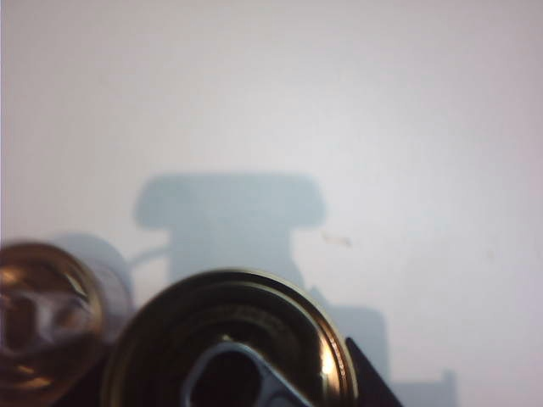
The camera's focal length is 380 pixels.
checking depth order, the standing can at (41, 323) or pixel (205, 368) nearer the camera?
That's pixel (205, 368).
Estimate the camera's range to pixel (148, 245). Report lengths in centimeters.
It's roughly 17.0 cm from the lens.
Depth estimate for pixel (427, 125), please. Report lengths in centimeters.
18.5 cm from the camera.
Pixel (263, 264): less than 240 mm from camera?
yep
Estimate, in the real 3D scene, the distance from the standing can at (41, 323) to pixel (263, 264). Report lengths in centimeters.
About 8.4 cm.
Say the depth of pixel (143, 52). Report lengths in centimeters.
Somewhere near 19.1 cm.
